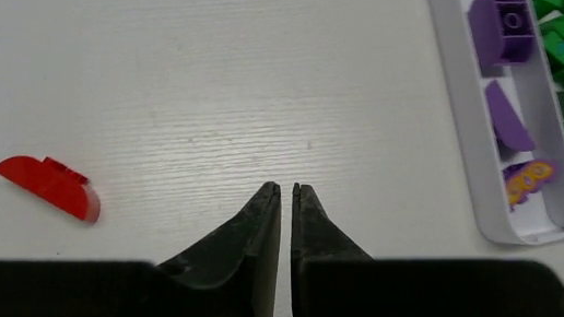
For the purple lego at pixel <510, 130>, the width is two centimetres.
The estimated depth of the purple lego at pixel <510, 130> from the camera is thirty-four centimetres.
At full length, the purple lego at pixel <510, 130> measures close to six centimetres.
